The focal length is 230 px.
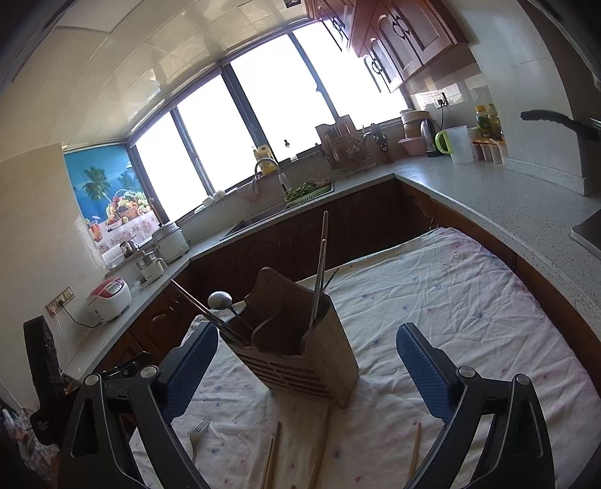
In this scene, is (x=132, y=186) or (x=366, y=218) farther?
(x=132, y=186)

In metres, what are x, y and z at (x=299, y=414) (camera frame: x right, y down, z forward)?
(-0.008, 0.213, 0.265)

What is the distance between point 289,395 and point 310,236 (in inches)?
41.98

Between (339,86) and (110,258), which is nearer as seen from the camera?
(110,258)

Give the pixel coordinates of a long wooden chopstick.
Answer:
[320, 271]

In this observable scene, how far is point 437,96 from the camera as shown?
40.51 inches

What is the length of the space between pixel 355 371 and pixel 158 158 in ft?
8.38

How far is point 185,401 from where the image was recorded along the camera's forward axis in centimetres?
7.1

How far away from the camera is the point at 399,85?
957 mm

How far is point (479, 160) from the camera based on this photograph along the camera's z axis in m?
0.70

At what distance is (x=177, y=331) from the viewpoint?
46.21 inches

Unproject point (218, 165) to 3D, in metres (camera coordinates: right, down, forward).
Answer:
(-0.803, -0.857, 1.910)

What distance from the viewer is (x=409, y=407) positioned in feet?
0.69

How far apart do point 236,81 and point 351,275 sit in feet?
6.61

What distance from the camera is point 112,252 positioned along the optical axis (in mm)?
1357

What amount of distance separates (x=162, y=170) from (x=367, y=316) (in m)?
2.44

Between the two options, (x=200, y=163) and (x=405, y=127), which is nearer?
(x=405, y=127)

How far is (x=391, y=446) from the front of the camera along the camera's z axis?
176 millimetres
